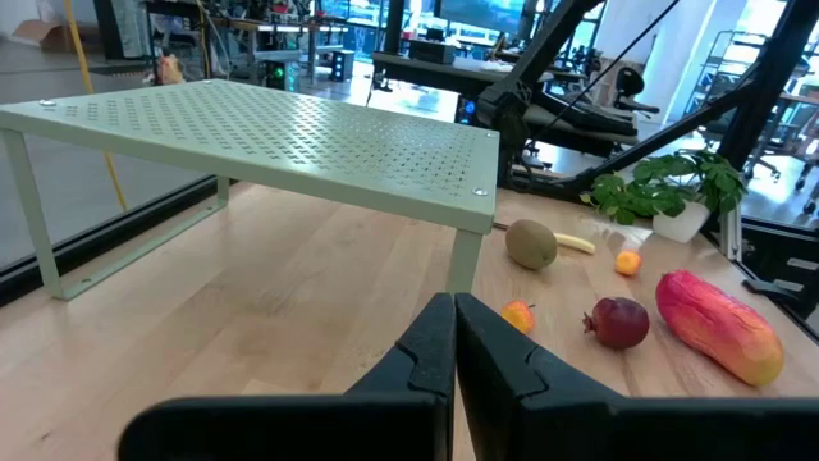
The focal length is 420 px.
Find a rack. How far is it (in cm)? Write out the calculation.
Position in the image: (268, 128)
Opposite edges: (18, 191), (495, 182)
Span in pixels = √((495 - 18)² + (191 - 182)²) = 477 px
Actual span ≈ 32.7 cm
Distance = focal length · actual span / span in pixels = 420 · 32.7 / 477 = 28.8 cm
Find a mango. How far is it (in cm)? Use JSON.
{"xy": [717, 325], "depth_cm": 36.5}
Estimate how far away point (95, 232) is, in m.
0.390
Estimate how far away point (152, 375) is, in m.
0.277
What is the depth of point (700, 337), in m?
0.375
